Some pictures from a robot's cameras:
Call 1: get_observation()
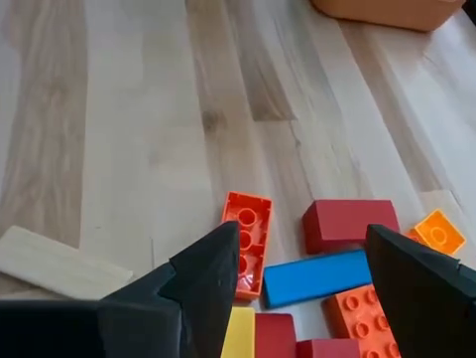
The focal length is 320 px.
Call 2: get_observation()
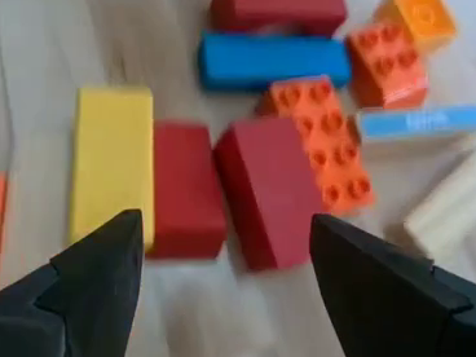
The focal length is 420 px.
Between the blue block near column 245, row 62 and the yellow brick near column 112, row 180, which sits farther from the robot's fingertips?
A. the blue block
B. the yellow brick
A. the blue block
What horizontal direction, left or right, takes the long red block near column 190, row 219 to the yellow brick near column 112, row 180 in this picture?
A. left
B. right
A. left
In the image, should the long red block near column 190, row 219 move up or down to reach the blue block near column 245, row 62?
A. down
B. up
B. up
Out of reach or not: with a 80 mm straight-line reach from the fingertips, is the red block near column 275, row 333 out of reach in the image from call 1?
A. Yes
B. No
A. Yes
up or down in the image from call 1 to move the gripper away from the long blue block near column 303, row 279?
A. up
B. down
A. up
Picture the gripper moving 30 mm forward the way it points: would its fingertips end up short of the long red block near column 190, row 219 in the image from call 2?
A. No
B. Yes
B. Yes
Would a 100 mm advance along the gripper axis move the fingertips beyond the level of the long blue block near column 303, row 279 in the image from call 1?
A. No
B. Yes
B. Yes
